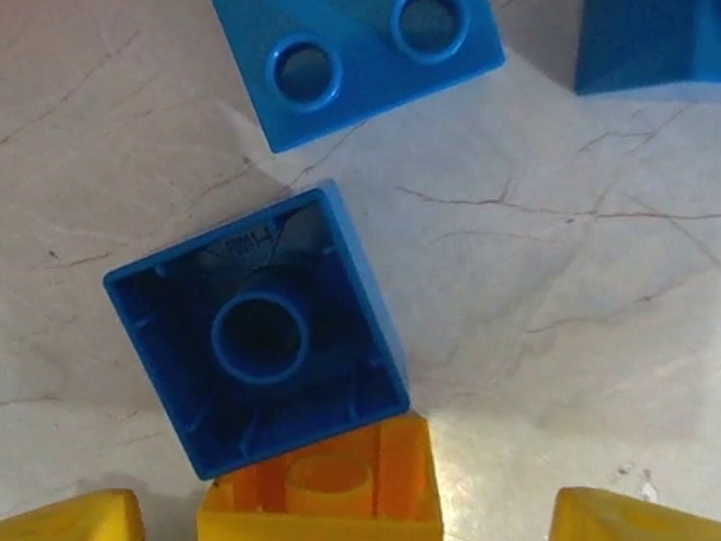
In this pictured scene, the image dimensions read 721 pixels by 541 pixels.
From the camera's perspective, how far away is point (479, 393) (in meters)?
0.110

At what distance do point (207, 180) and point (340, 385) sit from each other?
0.040 m

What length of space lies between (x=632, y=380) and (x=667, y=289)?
16 mm

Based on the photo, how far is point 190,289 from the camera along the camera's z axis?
0.093 meters

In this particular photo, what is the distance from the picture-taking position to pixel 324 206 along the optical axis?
0.081 metres

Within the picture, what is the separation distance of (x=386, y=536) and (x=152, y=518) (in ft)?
0.186

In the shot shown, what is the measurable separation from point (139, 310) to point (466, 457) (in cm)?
6.1

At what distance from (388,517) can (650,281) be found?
5.6 centimetres

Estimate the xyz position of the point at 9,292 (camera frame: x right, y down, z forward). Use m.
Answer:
(-0.061, 0.004, 0.109)

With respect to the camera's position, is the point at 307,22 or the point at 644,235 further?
the point at 644,235

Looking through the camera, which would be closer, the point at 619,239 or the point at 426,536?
the point at 426,536

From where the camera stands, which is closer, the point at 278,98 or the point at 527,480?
the point at 278,98

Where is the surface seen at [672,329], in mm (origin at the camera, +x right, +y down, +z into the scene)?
(51, 10, 107)

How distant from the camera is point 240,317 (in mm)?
89

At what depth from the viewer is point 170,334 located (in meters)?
0.089

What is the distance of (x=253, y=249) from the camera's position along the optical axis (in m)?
0.098

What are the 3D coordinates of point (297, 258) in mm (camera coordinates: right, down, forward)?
(-9, -2, 96)

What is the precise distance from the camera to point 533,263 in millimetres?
105

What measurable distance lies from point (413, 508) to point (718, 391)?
0.058 m

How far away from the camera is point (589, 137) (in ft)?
0.331

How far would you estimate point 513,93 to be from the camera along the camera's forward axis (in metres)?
0.100
